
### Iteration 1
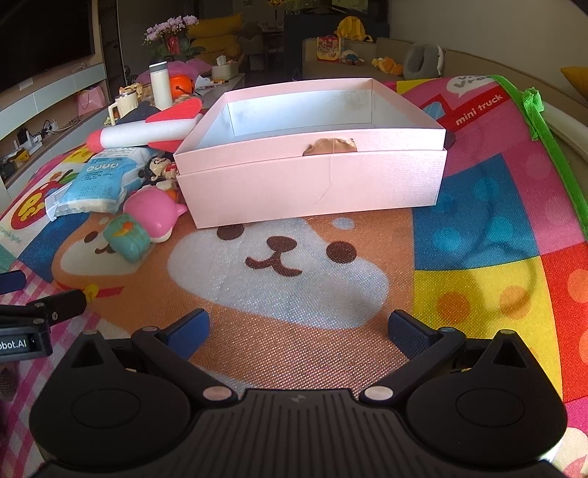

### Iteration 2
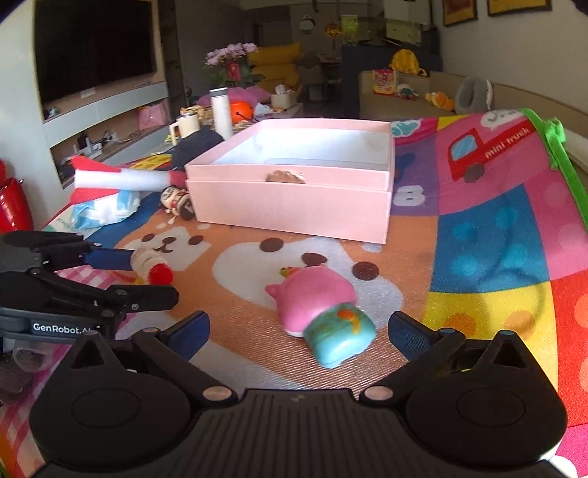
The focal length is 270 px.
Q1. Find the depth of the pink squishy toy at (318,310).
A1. around 15.1 centimeters

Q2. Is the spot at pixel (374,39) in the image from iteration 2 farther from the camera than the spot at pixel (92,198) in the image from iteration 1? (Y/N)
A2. Y

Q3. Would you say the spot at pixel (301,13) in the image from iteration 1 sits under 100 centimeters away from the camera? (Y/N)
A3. N

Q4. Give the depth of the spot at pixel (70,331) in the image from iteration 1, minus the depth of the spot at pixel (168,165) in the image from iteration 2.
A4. -33.1 centimeters

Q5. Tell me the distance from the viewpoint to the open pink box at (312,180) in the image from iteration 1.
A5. around 19.3 centimeters

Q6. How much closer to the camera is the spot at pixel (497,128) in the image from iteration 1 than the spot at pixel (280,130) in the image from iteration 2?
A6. 21.8 centimeters

